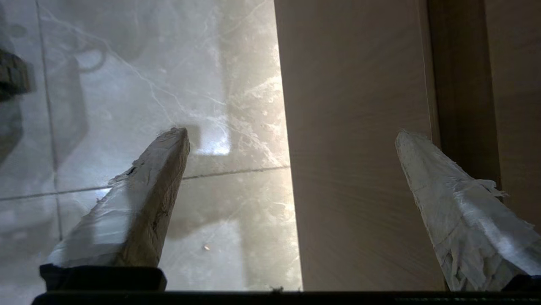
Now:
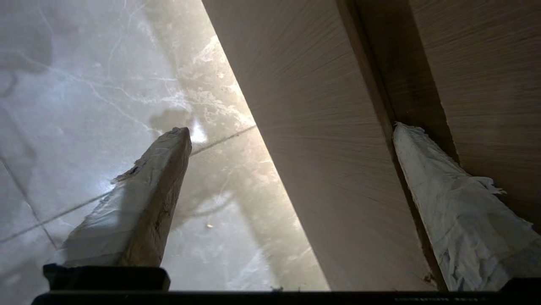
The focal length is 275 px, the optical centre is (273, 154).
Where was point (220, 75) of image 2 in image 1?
[264, 113]
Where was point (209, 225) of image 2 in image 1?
[207, 247]
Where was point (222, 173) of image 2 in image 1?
[236, 201]
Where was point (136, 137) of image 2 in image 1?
hidden
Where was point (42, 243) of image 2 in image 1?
[51, 212]
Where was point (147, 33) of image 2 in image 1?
[215, 59]
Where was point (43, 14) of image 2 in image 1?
[137, 18]
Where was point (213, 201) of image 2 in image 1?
[219, 226]
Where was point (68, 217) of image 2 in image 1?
[81, 195]
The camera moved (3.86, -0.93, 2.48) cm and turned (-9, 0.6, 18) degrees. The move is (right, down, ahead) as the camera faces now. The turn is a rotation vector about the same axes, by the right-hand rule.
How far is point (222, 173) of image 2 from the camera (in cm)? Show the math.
In image 1: (236, 201)
Lens distortion: small
Corrected for the turn = (236, 201) rotated by (9, -0.6, -18) degrees = (243, 167)
Disparity in x = 243 - 222 = 21 px
Pixels from centre = 243 - 273 = -30 px
Depth = (focal length * move right - pixels from centre * move ahead) / disparity = (275 * 3.86 - (-30) * 2.48) / 21 = (1061.5 - (-74.4)) / 21 = 1135.9 / 21 = 54.1 cm
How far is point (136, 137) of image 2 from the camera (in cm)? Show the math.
In image 1: hidden, so can't triangulate
Depth by eye ~ 50.4 cm
